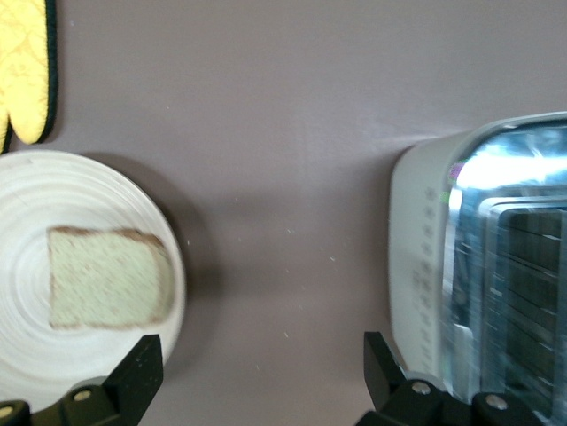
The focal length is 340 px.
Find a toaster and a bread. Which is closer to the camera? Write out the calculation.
Toaster: pixel (477, 240), depth: about 20.7 cm
Bread: pixel (111, 275), depth: about 39.4 cm
Depths: 20.7 < 39.4
Closer to the camera: toaster
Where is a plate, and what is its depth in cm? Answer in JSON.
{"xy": [50, 188], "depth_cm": 39.2}
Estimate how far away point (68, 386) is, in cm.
43.5
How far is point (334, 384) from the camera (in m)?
0.420
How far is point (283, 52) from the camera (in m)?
0.378
